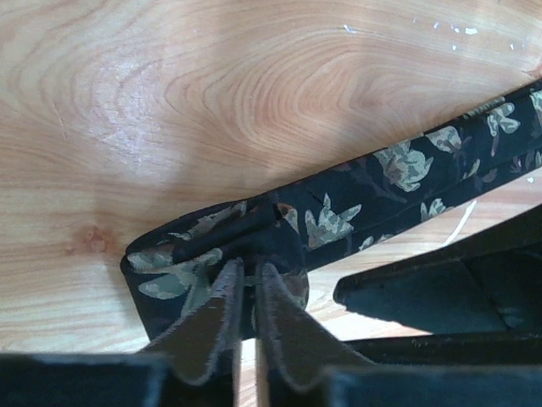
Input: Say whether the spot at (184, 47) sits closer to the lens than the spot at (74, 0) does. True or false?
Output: false
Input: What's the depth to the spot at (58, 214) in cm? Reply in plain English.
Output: About 14.4 cm from the camera.
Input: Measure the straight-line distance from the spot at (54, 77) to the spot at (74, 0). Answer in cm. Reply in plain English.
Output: 2.2 cm or so.
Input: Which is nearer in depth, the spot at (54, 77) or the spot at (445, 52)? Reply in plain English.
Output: The spot at (54, 77), by the look of it.
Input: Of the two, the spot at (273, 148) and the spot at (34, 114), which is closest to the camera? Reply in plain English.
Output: The spot at (34, 114), I think.
